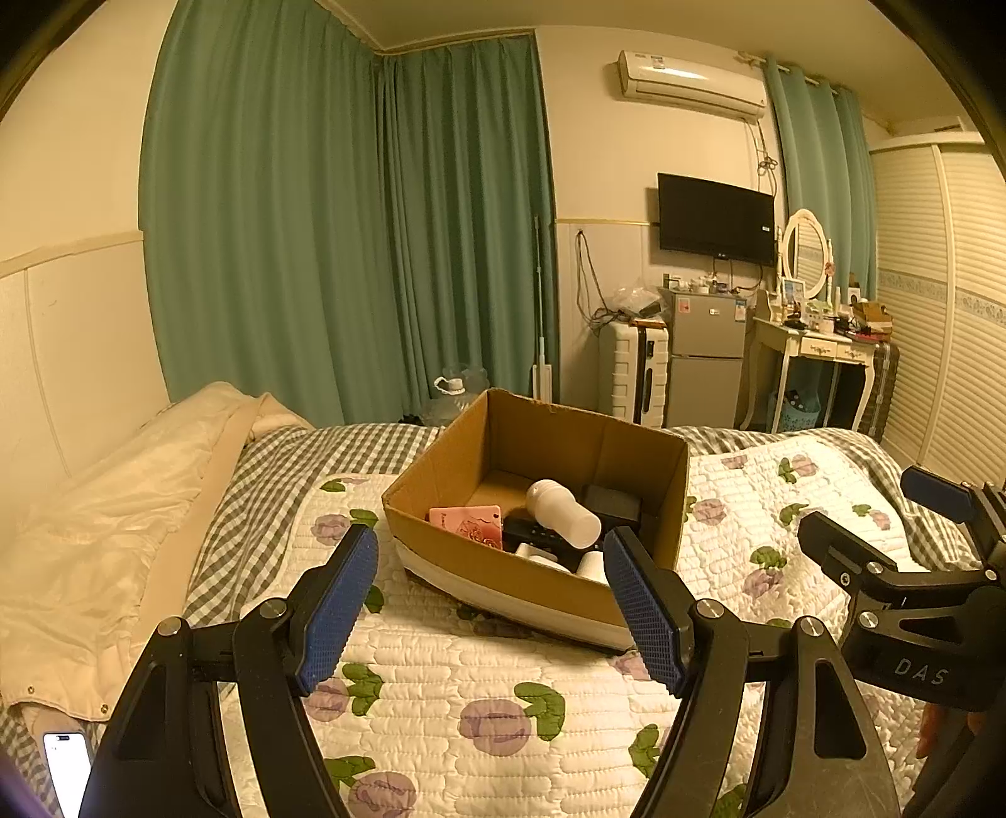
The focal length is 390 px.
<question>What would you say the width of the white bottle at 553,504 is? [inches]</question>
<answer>1.3 inches</answer>
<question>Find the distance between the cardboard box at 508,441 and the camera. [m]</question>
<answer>0.430 meters</answer>
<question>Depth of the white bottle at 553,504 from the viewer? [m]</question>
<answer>0.340 meters</answer>
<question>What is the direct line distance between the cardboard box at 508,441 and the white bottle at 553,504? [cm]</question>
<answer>11.1 centimeters</answer>
